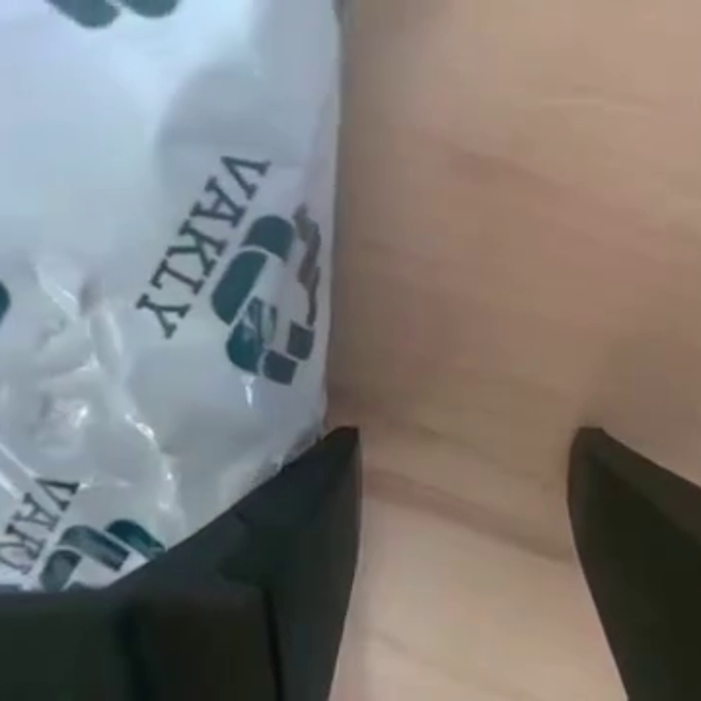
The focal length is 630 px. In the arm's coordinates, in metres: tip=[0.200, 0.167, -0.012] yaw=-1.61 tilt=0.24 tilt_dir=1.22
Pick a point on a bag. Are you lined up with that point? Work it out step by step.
Bag: pixel (63, 152)
Going straight down, the gripper lands at: (477, 455)
Gap right in the image ≈ -0.043 m
Gap up in the image ≈ 0.049 m
Image right, in the arm's axes = (cos(yaw), sin(yaw)) = (cos(-1.61), sin(-1.61)) = (-0.039, -0.999)
Image up, in the arm's axes = (-sin(yaw), cos(yaw)) = (0.999, -0.039)
Move = gap right · image right + gap up · image up = -0.043 · (-0.039, -0.999) + 0.049 · (0.999, -0.039) = (0.051, 0.041) m
Goal = tip + move = (0.200, 0.167) + (0.051, 0.041) = (0.251, 0.208) m
Length of the move = √(0.051² + 0.041²) = 0.065 m
Lined up (within 0.02 m)? 0.065 ≥ 0.02, so no
